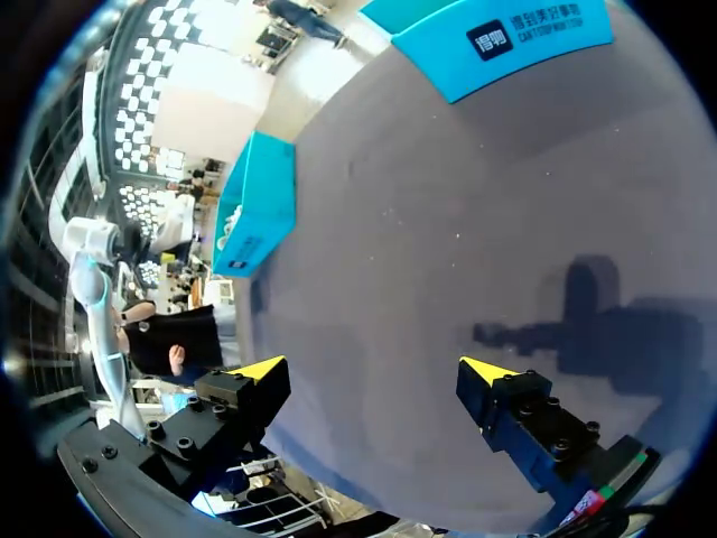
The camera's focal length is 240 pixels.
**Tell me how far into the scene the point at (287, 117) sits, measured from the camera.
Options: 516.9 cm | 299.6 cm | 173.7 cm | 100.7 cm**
299.6 cm

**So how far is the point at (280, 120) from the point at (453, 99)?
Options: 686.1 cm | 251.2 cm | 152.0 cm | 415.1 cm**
415.1 cm

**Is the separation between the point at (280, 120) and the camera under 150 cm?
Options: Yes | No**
No

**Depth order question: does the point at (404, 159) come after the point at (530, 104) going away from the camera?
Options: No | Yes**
Yes

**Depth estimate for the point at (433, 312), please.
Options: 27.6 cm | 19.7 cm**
27.6 cm

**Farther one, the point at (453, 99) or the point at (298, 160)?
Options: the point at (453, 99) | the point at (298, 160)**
the point at (298, 160)

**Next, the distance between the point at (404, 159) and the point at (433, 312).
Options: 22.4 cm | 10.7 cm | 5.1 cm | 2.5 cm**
22.4 cm

